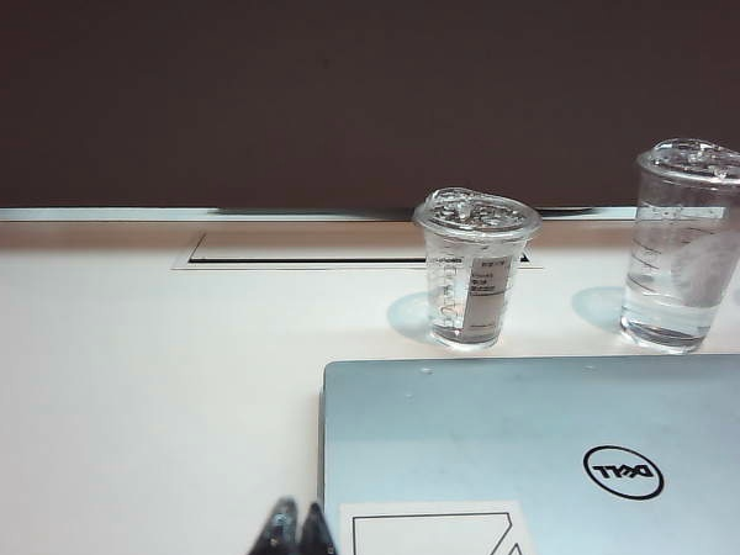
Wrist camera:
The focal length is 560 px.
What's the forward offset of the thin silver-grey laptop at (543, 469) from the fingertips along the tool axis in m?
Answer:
about 0.159 m
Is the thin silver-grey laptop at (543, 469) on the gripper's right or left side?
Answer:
right
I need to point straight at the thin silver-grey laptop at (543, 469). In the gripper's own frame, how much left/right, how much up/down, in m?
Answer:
0.110 m right / 0.151 m down
